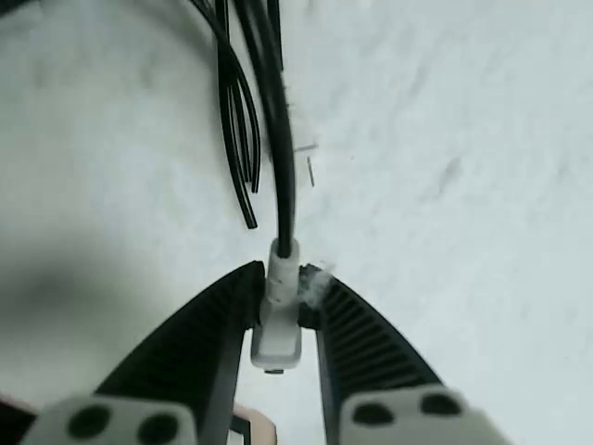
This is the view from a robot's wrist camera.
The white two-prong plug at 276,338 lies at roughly 123 mm from the camera.
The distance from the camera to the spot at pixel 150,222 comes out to 210 mm.
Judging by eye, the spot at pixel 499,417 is 252 mm from the camera.
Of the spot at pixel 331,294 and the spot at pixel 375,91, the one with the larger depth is the spot at pixel 375,91.
